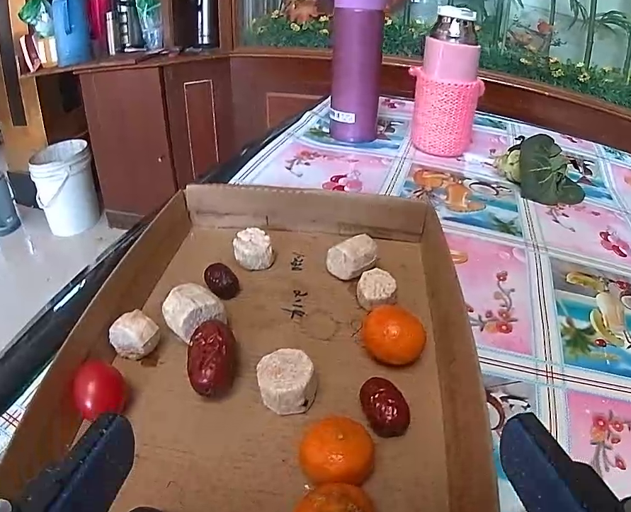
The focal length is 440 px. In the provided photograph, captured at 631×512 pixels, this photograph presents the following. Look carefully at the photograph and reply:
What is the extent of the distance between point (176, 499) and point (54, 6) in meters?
1.85

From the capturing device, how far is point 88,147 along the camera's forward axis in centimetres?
169.5

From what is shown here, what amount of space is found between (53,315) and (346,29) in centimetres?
43.9

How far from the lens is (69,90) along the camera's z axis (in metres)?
1.78

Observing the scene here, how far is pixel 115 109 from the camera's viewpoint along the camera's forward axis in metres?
1.47

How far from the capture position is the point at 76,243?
1.72 m

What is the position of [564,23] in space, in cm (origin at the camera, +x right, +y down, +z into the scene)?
(80.3, -77.5, 110.2)

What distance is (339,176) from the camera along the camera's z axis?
18.24 inches

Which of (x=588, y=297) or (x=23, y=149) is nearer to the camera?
(x=588, y=297)

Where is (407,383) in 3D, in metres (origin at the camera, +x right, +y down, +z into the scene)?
(0.051, 0.071, 0.231)

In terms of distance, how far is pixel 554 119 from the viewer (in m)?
1.18

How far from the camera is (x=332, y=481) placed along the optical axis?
163 mm

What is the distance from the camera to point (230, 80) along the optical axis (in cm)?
146.1

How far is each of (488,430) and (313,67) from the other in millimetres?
1378

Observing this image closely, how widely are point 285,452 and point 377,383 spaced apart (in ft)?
0.19

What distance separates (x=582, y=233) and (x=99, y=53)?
1.85m

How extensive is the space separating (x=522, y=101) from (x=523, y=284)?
112.5cm

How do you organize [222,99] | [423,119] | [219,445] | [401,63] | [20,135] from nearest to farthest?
[219,445]
[423,119]
[401,63]
[222,99]
[20,135]

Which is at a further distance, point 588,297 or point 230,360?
point 588,297

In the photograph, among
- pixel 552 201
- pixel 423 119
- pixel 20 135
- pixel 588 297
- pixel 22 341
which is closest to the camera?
pixel 22 341

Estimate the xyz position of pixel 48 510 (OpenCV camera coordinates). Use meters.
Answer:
(-0.050, 0.046, 0.059)

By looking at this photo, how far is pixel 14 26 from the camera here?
1459 millimetres

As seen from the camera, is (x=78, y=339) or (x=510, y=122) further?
(x=510, y=122)
